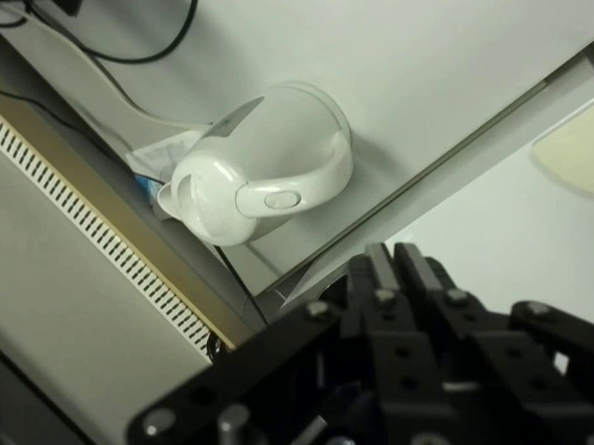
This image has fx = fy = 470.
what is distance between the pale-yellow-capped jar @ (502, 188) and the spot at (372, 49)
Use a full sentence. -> I can't see the pale-yellow-capped jar here.
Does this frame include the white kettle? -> Yes.
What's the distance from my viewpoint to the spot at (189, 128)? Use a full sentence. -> The spot at (189, 128) appears at a camera distance of 82.9 centimetres.
